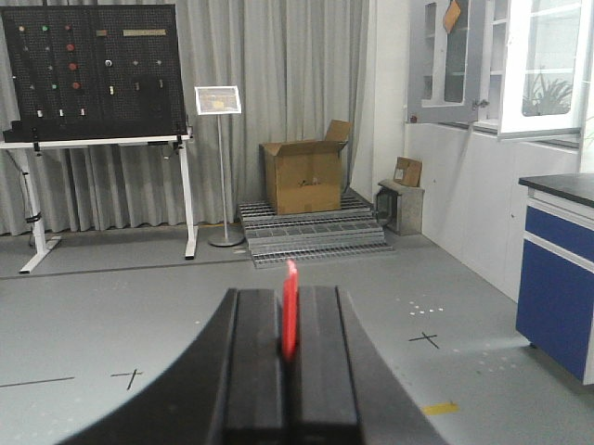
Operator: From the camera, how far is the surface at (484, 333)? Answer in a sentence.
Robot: In camera coordinates, the surface at (484, 333) has a depth of 6.9 ft.
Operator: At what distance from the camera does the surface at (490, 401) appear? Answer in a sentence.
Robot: The distance between the lens and the surface at (490, 401) is 5.5 ft.
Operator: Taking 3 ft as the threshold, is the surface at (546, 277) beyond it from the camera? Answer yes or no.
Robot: Yes
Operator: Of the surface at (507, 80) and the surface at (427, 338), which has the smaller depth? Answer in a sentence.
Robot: Of the surface at (507, 80) and the surface at (427, 338), the camera is closer to the surface at (507, 80).
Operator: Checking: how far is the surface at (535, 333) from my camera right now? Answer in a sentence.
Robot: Looking through the camera, the surface at (535, 333) is about 6.1 ft away.
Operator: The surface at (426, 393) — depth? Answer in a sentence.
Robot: The estimated depth of the surface at (426, 393) from the camera is 5.6 ft.
